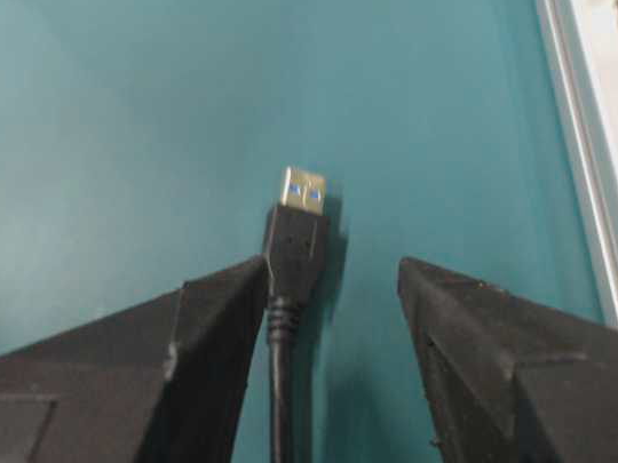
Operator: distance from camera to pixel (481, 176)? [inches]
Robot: 8.1 inches
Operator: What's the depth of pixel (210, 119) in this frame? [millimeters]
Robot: 226 millimeters
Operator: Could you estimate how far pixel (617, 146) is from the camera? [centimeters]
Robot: 18.7 centimeters
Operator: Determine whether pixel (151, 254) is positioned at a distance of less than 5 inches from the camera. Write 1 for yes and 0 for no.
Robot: 0
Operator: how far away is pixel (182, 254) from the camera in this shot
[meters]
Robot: 0.201 meters
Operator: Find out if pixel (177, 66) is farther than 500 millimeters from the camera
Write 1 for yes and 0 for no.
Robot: 0
